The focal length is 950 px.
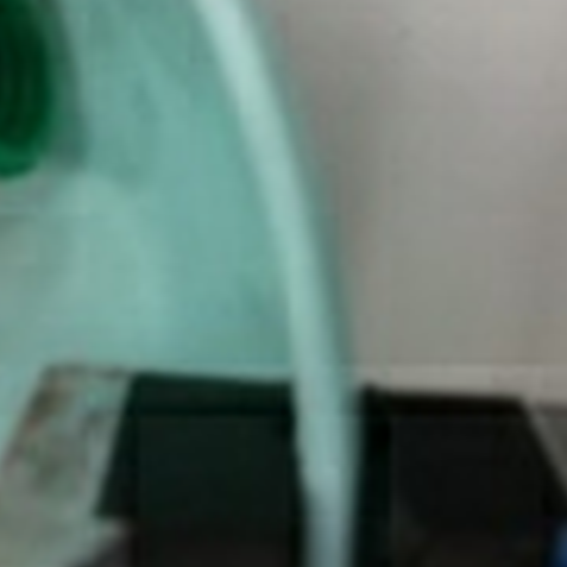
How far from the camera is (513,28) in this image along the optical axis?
235 mm

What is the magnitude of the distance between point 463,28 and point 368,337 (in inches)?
3.11

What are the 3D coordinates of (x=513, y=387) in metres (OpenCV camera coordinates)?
(0.059, 0.027, 0.242)

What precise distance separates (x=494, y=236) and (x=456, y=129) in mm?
28

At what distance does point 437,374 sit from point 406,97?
2.77 inches

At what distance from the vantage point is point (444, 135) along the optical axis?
0.24m

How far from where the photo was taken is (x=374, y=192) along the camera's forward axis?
0.781 ft

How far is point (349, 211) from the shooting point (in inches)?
9.38

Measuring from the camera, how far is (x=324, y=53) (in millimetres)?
236

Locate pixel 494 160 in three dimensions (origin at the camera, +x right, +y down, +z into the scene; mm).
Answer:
(52, -30, 237)

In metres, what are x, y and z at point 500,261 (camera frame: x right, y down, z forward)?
(0.054, -0.005, 0.239)

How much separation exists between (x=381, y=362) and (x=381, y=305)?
15mm

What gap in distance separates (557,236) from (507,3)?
58 millimetres

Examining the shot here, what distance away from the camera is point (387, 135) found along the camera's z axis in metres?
0.24

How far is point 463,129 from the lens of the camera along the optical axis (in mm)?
237

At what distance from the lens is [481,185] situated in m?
0.24

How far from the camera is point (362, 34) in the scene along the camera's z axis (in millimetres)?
236

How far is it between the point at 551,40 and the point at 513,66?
0.035 feet
